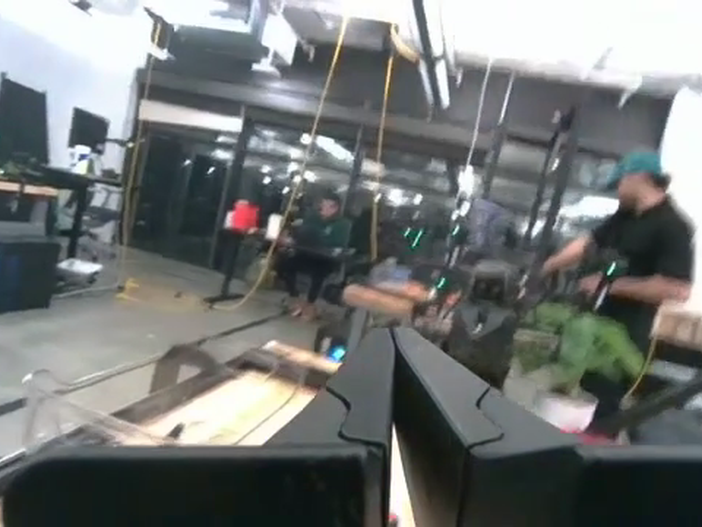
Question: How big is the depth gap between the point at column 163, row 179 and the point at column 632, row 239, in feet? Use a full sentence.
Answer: The distance from the camera to the point at column 163, row 179 exceeds that to the point at column 632, row 239 by 10.2 ft.

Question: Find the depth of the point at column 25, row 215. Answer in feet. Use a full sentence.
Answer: The camera is separated from the point at column 25, row 215 by 11.9 ft.

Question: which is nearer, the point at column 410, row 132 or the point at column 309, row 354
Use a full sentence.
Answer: Between the point at column 410, row 132 and the point at column 309, row 354, the one more in the foreground is the point at column 309, row 354.

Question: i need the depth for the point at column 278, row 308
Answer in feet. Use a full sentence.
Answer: The point at column 278, row 308 has a depth from the camera of 15.2 ft.

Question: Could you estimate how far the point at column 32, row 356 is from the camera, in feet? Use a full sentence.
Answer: Relative to the camera, the point at column 32, row 356 sits at a depth of 8.7 ft.

